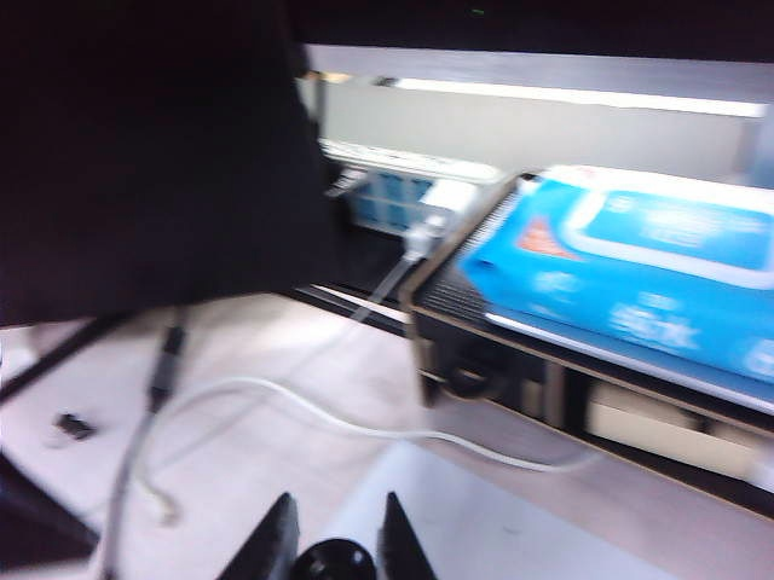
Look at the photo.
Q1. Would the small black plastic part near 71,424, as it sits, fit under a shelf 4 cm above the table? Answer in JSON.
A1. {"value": true}

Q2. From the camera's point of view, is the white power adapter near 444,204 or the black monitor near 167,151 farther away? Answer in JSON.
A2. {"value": "white power adapter"}

